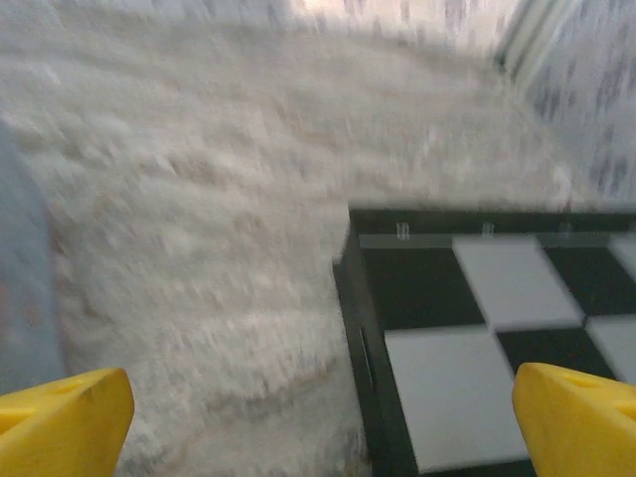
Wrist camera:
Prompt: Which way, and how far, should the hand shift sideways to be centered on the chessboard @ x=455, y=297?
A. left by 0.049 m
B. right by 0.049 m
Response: B

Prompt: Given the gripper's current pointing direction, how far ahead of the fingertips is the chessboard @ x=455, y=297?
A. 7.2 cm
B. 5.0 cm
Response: B

